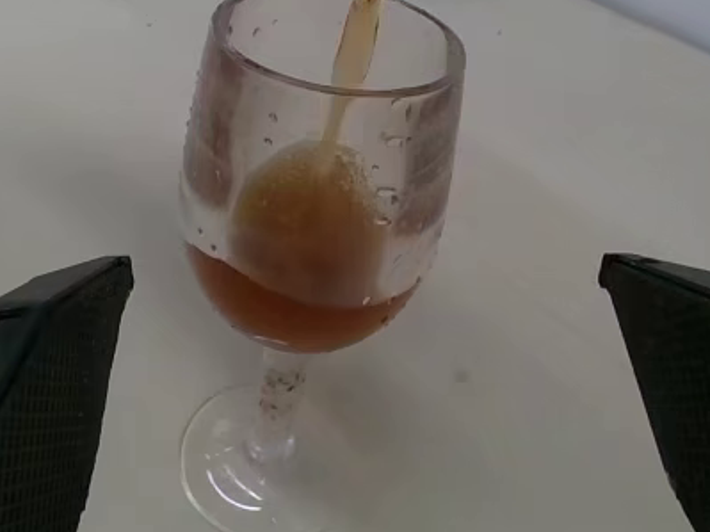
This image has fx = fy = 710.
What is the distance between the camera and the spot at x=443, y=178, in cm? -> 18.0 centimeters
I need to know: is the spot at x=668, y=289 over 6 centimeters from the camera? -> Yes
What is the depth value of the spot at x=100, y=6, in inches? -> 19.9 inches
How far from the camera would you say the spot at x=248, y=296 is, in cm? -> 17.4 centimeters
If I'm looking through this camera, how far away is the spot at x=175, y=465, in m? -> 0.262 meters
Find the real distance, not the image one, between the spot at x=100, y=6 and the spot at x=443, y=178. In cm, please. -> 42.8 centimeters
